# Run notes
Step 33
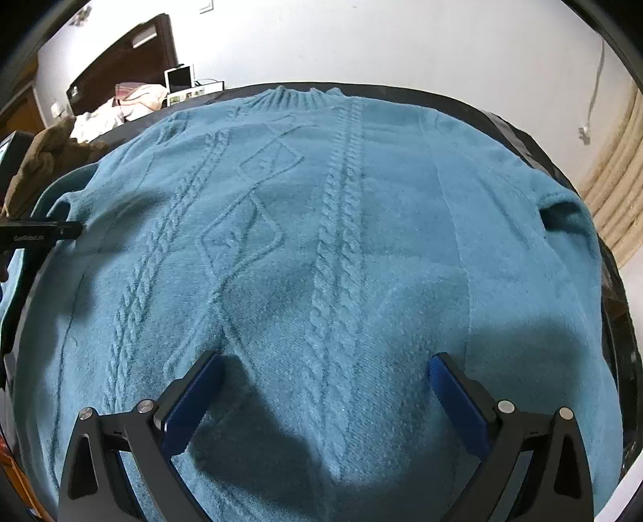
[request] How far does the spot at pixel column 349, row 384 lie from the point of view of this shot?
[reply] Along the camera's viewing axis, the spot at pixel column 349, row 384 is 10.1cm out.
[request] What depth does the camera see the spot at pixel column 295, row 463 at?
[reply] The estimated depth of the spot at pixel column 295, row 463 from the camera is 8.6cm.
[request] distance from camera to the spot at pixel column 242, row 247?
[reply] The spot at pixel column 242, row 247 has a depth from the camera of 13.5cm.
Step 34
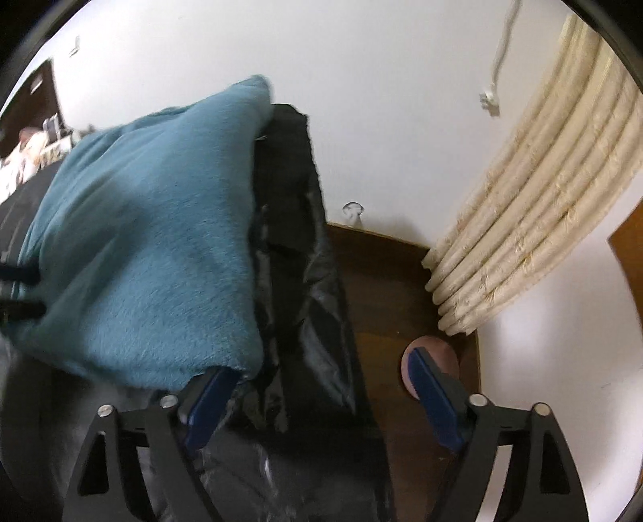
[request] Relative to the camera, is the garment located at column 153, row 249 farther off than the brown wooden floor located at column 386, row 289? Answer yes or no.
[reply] No
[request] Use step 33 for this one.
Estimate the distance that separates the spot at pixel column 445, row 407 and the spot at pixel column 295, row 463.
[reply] The spot at pixel column 445, row 407 and the spot at pixel column 295, row 463 sit about 6.9cm from each other.
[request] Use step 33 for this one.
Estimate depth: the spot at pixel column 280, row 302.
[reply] The spot at pixel column 280, row 302 sits 12.1cm from the camera.
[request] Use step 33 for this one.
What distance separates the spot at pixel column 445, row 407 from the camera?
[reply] The camera sees the spot at pixel column 445, row 407 at a depth of 8.8cm.
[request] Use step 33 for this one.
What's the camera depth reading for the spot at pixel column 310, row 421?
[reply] The z-distance from the camera to the spot at pixel column 310, row 421 is 9.4cm.
